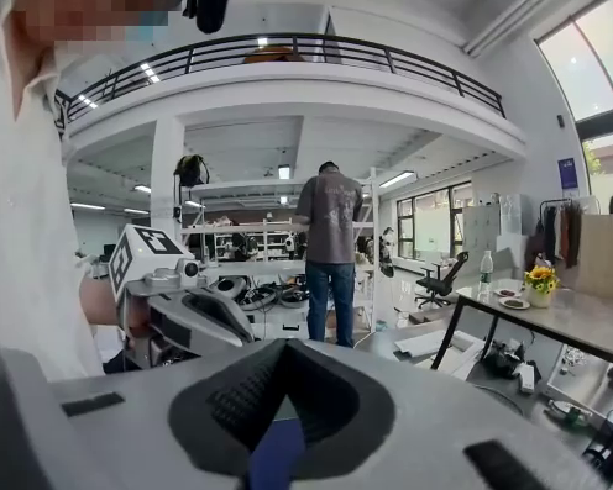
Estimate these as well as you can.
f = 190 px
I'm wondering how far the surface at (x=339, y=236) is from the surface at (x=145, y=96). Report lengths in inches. approx 101.1 inches
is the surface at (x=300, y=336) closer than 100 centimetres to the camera no
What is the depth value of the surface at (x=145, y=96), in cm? Roughly 128.7 centimetres.
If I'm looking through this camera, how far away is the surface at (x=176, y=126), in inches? 58.9 inches.
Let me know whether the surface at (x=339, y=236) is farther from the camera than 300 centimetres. no
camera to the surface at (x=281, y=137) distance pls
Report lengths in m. The camera is 2.782 metres from the surface at (x=281, y=137).
